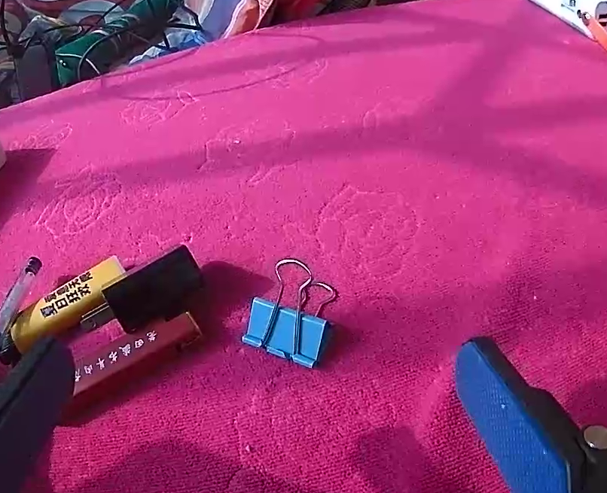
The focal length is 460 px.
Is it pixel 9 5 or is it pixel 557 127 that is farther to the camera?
pixel 9 5

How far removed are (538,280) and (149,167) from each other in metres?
0.24

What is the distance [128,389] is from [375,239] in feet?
0.43

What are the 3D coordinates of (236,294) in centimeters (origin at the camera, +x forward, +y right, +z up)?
(20.9, -3.0, -2.2)

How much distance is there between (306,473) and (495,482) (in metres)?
0.07

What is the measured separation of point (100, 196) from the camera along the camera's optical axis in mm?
272

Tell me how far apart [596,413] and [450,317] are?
0.245ft

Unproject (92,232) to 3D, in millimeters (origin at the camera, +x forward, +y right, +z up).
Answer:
(250, -122, 6)

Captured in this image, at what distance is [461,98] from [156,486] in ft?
0.94

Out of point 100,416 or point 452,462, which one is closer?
point 452,462

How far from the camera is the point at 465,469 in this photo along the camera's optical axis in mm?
142

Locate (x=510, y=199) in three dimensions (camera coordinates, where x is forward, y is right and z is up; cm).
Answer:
(22.4, 10.8, 2.2)

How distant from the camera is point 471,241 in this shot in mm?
210

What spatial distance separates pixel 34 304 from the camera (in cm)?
20.3

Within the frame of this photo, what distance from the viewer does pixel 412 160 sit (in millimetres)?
256

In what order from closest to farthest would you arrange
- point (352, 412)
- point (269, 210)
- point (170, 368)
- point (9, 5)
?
point (352, 412) < point (170, 368) < point (269, 210) < point (9, 5)

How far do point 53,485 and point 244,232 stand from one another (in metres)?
0.15

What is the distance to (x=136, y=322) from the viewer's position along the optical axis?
185 millimetres

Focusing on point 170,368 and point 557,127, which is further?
point 557,127

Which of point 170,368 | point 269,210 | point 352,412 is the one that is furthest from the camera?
point 269,210

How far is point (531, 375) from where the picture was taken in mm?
160

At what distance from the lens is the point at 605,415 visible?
14.1cm

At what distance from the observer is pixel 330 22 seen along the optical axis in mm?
407
